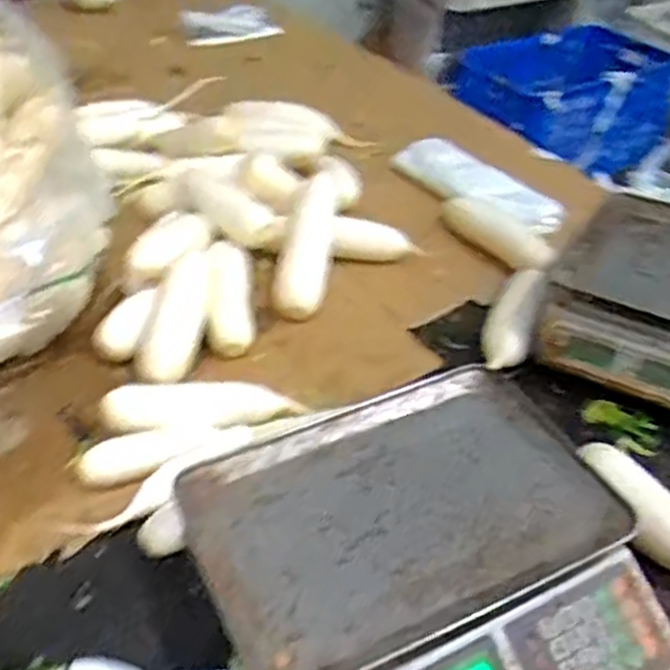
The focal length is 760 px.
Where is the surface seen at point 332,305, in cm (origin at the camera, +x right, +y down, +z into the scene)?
(-0.2, -3.6, 97.7)

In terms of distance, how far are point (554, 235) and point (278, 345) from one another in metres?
0.450

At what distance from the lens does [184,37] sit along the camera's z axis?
5.529 ft

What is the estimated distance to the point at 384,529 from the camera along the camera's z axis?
2.003ft

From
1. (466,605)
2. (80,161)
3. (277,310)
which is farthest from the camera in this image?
(80,161)

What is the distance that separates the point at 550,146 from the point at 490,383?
153.5cm

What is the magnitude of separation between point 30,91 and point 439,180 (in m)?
0.604

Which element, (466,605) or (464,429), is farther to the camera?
(464,429)

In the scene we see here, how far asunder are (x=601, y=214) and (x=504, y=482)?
0.421 meters

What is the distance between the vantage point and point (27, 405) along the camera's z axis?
0.852 metres

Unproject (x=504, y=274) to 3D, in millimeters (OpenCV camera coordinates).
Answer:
(228, -80, 1016)

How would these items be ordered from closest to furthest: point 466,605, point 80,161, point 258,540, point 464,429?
point 466,605, point 258,540, point 464,429, point 80,161

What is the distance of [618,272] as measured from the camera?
843 millimetres

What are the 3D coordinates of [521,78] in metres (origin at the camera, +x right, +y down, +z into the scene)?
(0.481, -0.654, 1.974)

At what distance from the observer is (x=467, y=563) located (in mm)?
580

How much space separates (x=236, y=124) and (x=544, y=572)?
2.650ft

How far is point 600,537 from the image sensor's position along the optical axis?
58.8 centimetres

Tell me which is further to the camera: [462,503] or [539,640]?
[462,503]

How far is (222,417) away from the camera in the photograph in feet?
2.633

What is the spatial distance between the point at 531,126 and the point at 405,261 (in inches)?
47.27

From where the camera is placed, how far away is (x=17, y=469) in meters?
0.813

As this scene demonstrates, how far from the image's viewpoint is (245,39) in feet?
5.362
